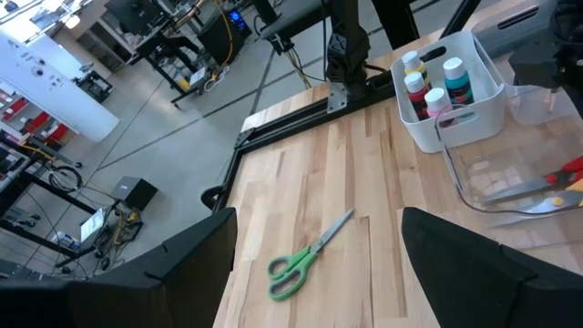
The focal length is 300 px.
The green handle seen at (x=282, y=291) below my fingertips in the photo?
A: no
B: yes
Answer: B
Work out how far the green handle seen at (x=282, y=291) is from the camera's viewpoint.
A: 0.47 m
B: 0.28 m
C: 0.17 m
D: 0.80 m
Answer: A
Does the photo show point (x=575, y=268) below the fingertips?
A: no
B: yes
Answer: B
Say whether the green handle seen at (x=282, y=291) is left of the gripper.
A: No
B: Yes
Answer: B
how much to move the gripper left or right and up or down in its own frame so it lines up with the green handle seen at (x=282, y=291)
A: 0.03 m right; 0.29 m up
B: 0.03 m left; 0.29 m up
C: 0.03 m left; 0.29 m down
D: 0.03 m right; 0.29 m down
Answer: C
